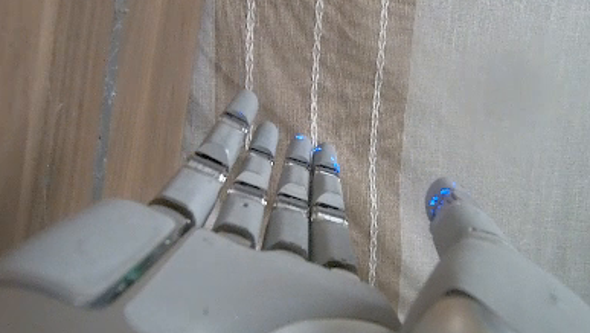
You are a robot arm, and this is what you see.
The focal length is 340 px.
Seen from the camera, the spot at (x=144, y=130) lies at a depth of 38 cm.
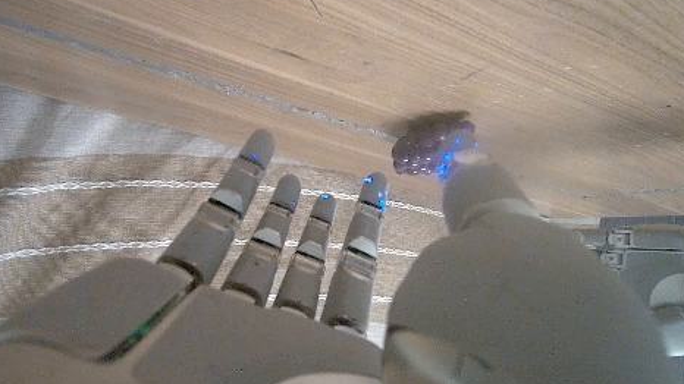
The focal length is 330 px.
Seen from the camera, the spot at (x=493, y=117) lies at a depth of 41 cm.
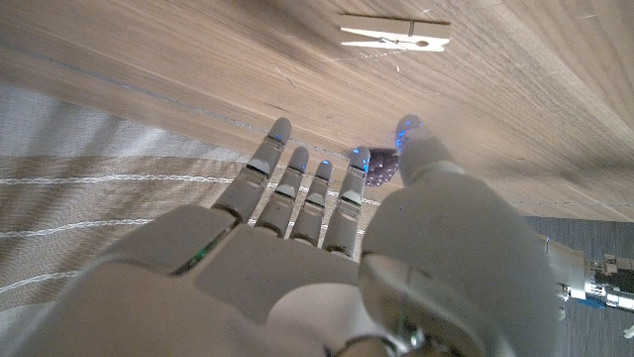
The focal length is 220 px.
Seen from the camera, the spot at (x=97, y=124) lies at a depth of 53 cm.
